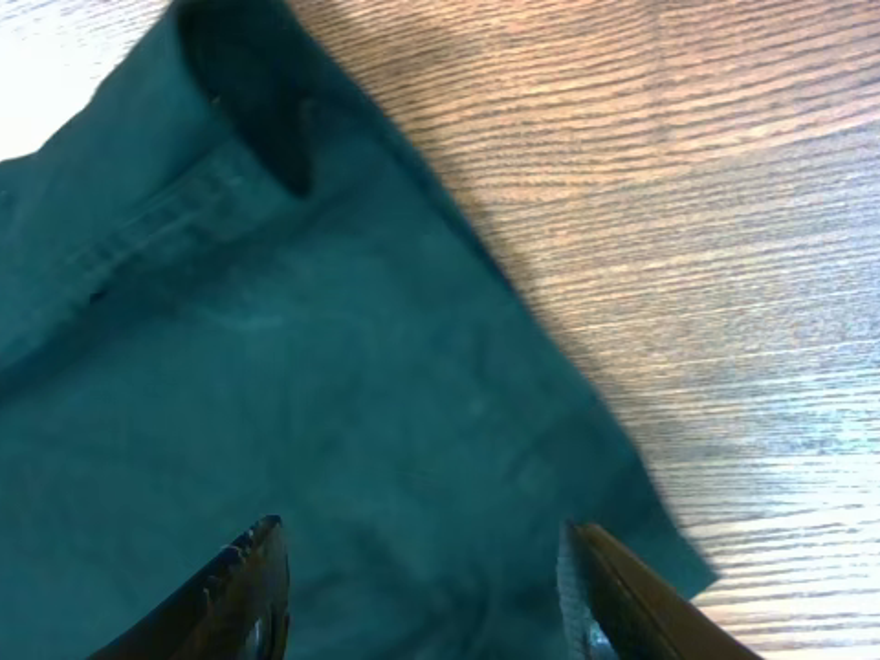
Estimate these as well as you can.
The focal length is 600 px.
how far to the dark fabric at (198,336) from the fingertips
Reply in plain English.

About 157 millimetres from the dark fabric at (198,336).

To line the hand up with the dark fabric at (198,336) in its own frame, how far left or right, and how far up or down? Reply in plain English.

It's 89 millimetres to the left and 23 millimetres down in the gripper's frame.

